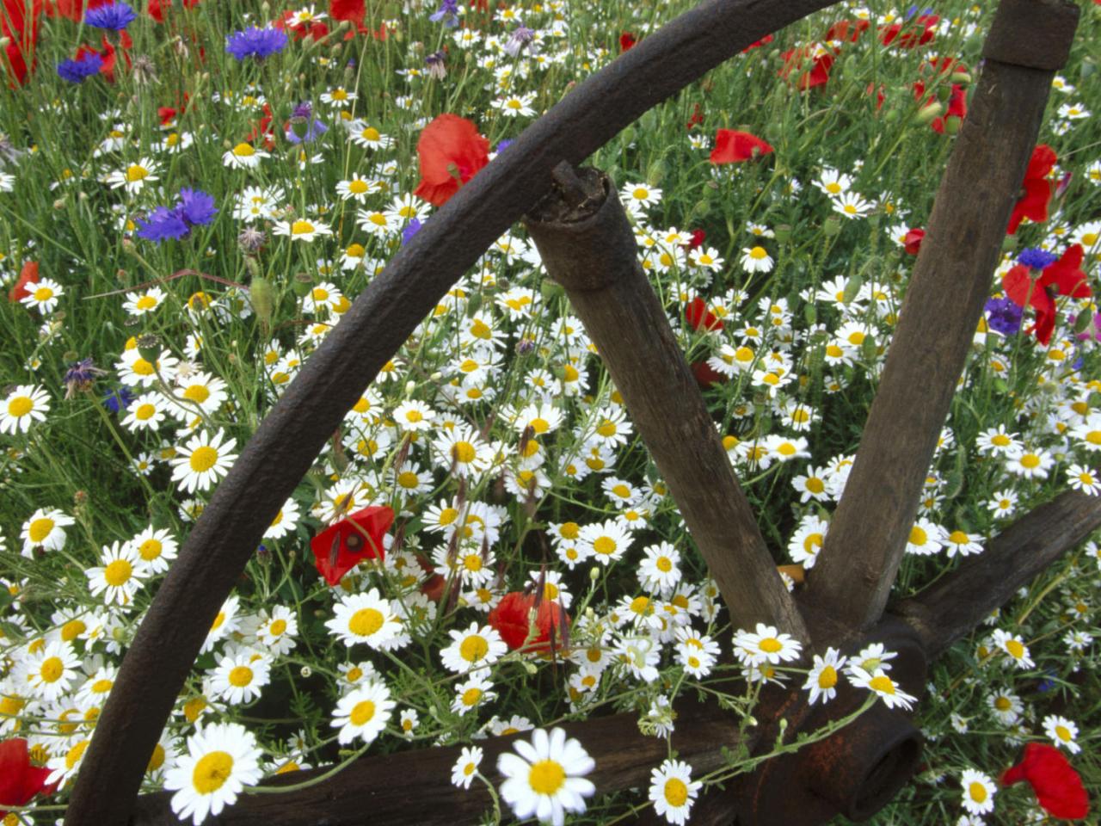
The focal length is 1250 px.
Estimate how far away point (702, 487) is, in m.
0.58
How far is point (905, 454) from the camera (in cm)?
63.2
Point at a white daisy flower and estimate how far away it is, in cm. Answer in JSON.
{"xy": [365, 620], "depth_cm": 61.2}
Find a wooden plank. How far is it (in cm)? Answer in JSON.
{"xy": [659, 389], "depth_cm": 54.3}
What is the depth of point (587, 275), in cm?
49.8
